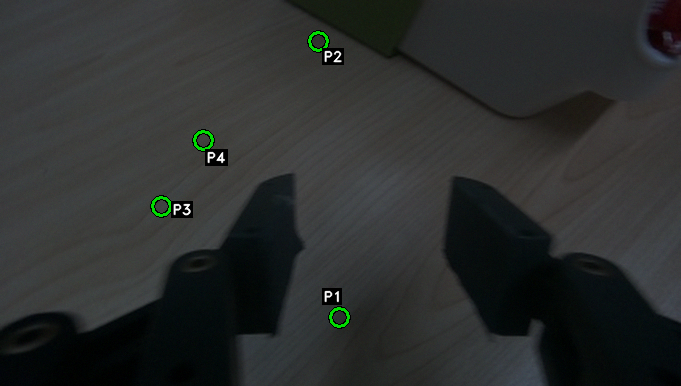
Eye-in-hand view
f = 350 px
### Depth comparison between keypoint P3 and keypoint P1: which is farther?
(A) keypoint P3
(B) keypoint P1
(A) keypoint P3

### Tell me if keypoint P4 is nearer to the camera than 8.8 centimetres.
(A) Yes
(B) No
(B) No

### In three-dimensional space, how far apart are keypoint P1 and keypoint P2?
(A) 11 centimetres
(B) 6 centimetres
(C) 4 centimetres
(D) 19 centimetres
(D) 19 centimetres

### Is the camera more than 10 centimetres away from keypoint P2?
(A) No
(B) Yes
(B) Yes

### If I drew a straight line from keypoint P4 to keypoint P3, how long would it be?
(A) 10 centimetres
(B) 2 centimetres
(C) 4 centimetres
(C) 4 centimetres

